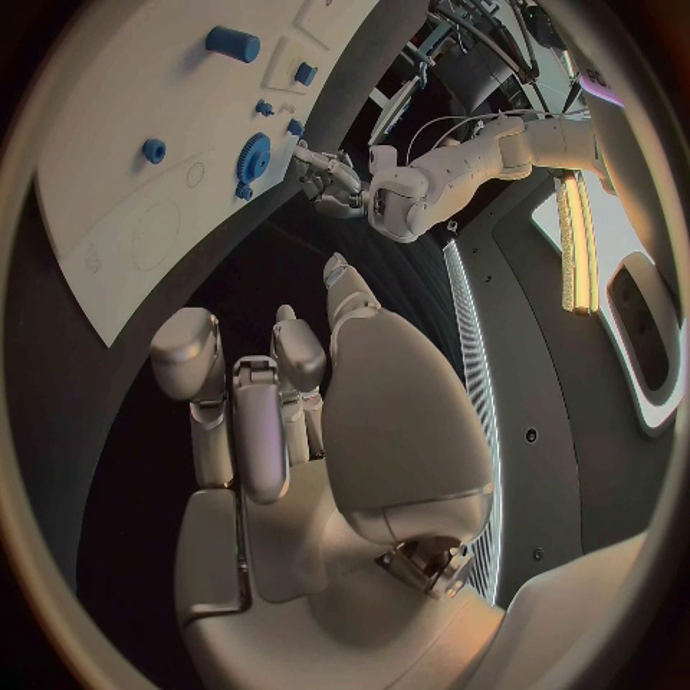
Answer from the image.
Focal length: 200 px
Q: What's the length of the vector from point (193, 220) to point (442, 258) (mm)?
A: Estimated: 3077 mm.
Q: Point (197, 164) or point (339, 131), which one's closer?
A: Point (197, 164), it seems.
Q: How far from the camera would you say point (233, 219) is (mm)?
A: It's about 283 mm away.
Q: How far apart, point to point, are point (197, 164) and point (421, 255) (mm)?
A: Straight line: 2139 mm.
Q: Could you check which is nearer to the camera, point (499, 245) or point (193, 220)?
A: Point (193, 220) is closest.
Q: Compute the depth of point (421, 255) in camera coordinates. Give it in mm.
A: Somewhere near 1900 mm.
